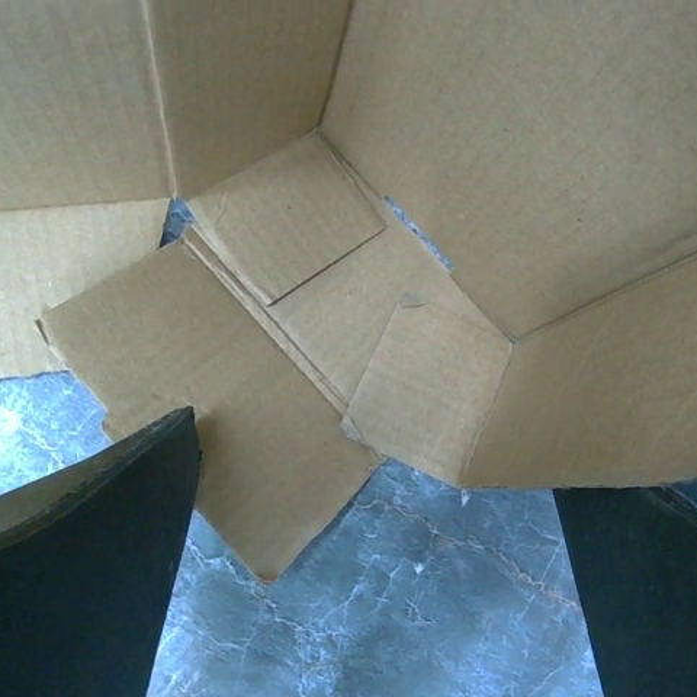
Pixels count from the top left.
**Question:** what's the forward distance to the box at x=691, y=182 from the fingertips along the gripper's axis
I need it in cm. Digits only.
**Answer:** 1.1

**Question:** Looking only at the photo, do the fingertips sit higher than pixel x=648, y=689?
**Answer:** yes

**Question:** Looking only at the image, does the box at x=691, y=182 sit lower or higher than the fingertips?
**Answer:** higher

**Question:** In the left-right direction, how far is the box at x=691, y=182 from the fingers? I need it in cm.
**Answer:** right 5.7

